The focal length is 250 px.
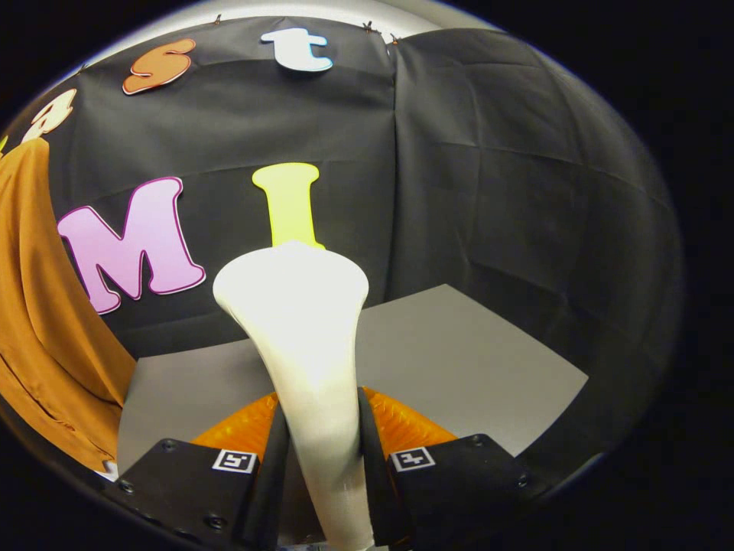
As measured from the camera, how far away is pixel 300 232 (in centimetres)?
65.2

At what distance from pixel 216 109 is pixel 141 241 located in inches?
16.22

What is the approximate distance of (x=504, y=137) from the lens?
19.67 inches

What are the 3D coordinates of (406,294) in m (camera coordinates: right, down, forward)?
(0.151, 0.080, 0.940)

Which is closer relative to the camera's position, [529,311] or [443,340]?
[443,340]

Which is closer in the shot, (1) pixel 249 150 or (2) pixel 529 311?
(1) pixel 249 150

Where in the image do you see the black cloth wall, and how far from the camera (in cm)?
(517, 190), 54.9 cm

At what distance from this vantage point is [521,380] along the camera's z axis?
0.228m

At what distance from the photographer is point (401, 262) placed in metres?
0.902

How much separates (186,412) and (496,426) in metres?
0.305

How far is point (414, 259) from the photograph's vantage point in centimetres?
86.7

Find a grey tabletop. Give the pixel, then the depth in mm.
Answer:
(463, 360), 263 mm

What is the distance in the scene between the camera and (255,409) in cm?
10.2

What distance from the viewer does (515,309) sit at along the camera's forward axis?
66.2cm

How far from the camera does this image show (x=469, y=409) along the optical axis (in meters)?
0.200

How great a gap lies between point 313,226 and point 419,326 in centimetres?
48.1

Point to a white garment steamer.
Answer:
(297, 321)

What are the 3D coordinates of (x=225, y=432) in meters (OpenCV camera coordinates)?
(-0.057, 0.078, 0.074)

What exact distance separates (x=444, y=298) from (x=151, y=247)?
2.019 feet

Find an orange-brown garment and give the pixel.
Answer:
(25, 306)

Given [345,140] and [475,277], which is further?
[475,277]
